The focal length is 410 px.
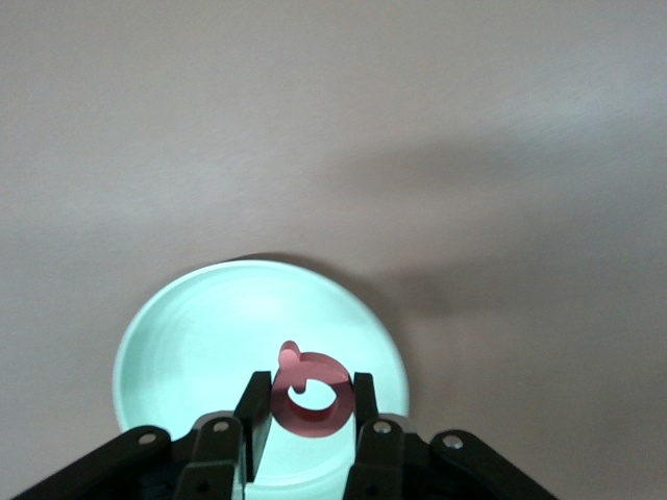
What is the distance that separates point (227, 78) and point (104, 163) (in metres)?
0.103

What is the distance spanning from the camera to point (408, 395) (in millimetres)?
297

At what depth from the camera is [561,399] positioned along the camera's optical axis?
292 millimetres

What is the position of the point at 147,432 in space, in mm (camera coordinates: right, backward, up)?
(-52, -109, -49)

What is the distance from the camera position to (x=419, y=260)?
10.93 inches

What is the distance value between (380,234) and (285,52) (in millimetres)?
133

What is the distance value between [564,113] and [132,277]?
312 millimetres

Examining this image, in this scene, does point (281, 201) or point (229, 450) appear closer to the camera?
point (229, 450)

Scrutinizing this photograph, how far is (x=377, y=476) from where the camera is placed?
89mm

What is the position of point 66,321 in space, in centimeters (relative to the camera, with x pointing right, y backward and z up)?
(-20.1, -29.8, -5.0)

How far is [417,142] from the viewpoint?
26.3 centimetres

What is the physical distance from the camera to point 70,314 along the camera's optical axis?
0.296 metres

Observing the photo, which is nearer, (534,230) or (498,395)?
(534,230)

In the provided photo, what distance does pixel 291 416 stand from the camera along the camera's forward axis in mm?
155

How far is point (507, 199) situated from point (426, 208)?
0.053m

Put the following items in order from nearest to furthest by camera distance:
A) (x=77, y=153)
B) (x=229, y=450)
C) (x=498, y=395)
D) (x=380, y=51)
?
(x=229, y=450) < (x=380, y=51) < (x=77, y=153) < (x=498, y=395)

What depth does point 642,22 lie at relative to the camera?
243mm

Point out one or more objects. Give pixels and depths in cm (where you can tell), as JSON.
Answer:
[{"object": "mint green plate", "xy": [187, 344], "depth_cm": 29.1}, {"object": "red letter", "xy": [307, 392]}]
